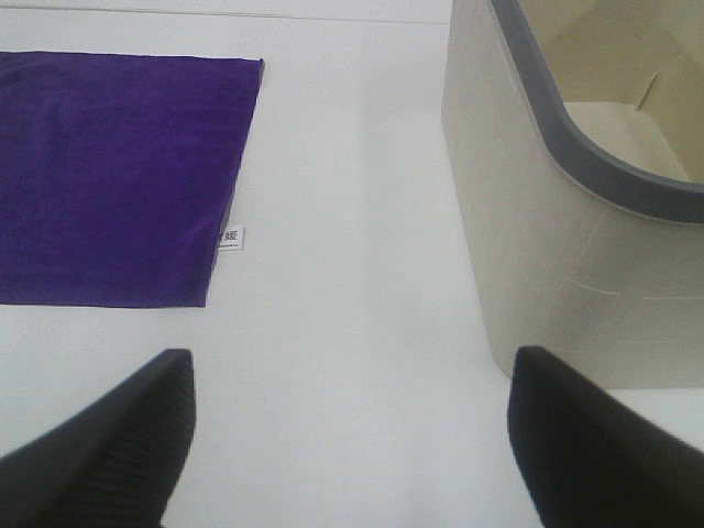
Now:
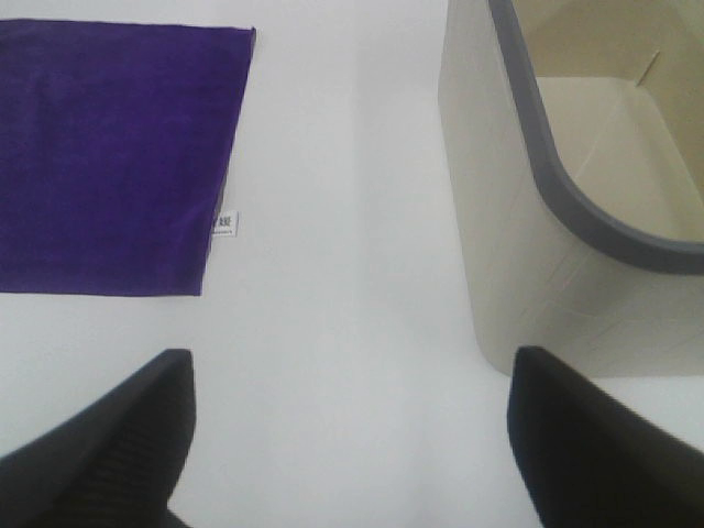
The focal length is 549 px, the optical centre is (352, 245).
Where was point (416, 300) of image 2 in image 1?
[426, 309]
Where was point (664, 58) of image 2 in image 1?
[662, 80]
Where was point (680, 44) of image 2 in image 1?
[677, 65]
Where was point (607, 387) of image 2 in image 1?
[629, 395]
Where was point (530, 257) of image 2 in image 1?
[544, 235]
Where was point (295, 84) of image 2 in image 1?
[301, 109]
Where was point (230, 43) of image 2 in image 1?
[239, 72]
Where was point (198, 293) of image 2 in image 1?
[203, 304]
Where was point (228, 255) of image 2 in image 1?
[233, 266]
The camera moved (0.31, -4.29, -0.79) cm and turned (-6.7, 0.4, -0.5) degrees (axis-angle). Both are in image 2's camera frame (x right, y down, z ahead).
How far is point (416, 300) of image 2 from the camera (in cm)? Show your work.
In image 1: (426, 309)
Lens distortion: small
Corrected for the turn = (426, 309) rotated by (6.7, -0.4, 0.5) degrees = (421, 245)
Disparity in y = 245 - 300 = -55 px
Pixels from centre = 245 - 245 = 0 px
Depth = (focal length * move down - pixels from centre * move ahead) / disparity = (549 * (-4.29) - 0 * (-0.79)) / (-55) = (-2355.21 - 0) / (-55) = -2355.21 / (-55) = 42.8 cm
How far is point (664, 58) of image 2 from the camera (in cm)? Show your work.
In image 1: (662, 80)
Lens distortion: small
Corrected for the turn = (662, 80) rotated by (6.7, -0.4, 0.5) degrees = (672, 11)
Disparity in y = 11 - 58 = -47 px
Pixels from centre = 11 - 245 = -234 px
Depth = (focal length * move down - pixels from centre * move ahead) / disparity = (549 * (-4.29) - (-234) * (-0.79)) / (-47) = (-2355.21 - 184.86) / (-47) = -2540.07 / (-47) = 54.0 cm
